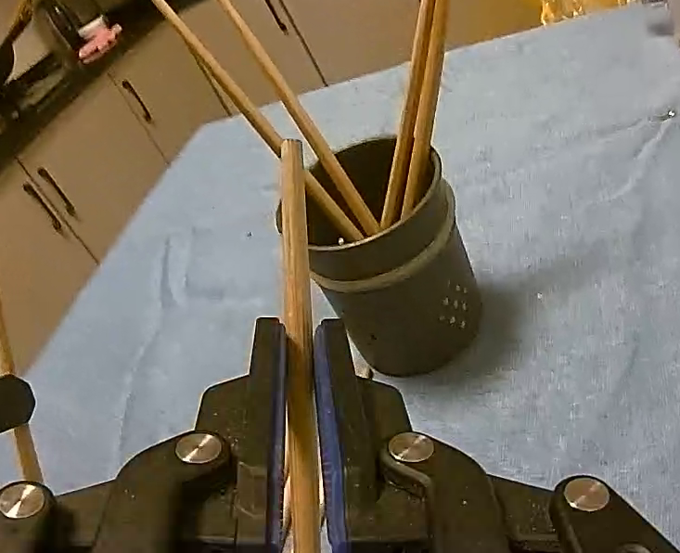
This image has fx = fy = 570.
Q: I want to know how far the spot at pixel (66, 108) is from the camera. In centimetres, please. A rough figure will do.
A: 117
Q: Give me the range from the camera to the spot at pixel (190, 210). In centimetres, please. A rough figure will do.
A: 54
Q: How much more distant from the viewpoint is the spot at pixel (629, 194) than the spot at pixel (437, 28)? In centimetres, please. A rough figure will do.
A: 9
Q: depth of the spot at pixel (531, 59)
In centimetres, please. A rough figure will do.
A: 47
